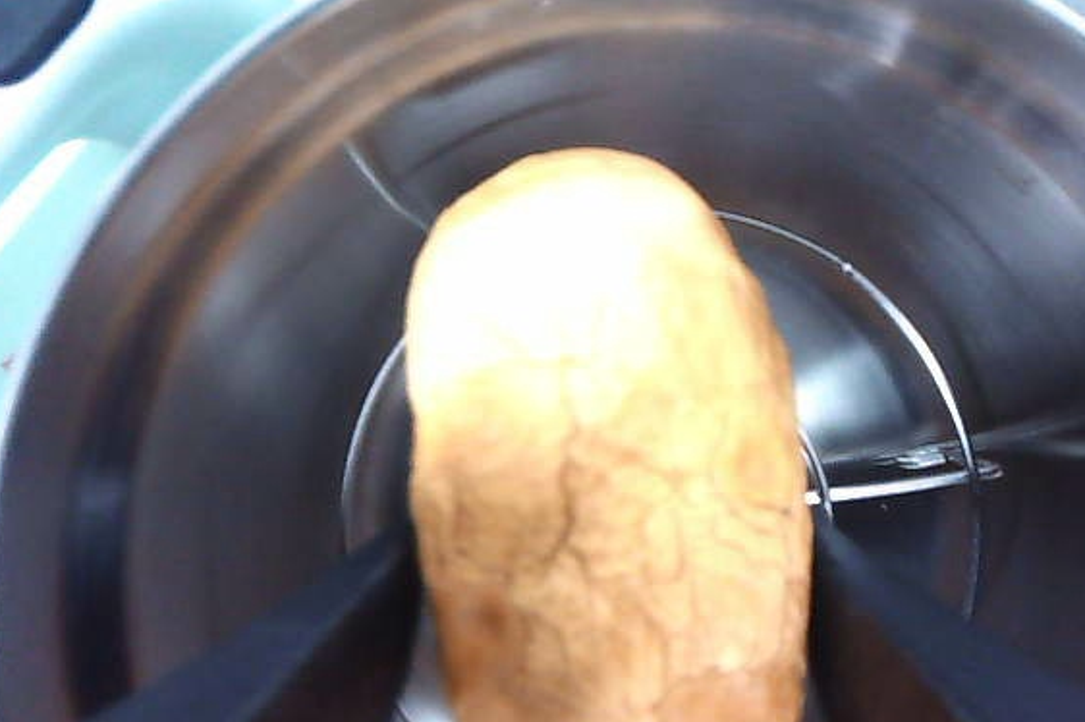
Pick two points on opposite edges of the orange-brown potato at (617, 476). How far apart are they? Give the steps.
Actual size ≈ 4.6 cm
Edges: (409, 484), (805, 470)
Size in the image = √((805 − 409)² + (484 − 470)²) = 396 px
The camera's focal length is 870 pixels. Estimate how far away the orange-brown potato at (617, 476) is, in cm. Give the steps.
Depth = focal length × actual size ÷ size in the image = 870 × 4.6 ÷ 396 = 10.1 cm
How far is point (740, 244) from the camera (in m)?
0.14
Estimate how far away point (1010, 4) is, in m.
0.09
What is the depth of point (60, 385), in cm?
10.1
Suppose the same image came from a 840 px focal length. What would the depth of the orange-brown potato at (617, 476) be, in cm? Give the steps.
Depth = focal length × actual size ÷ size in the image = 840 × 4.6 ÷ 396 = 9.8 cm
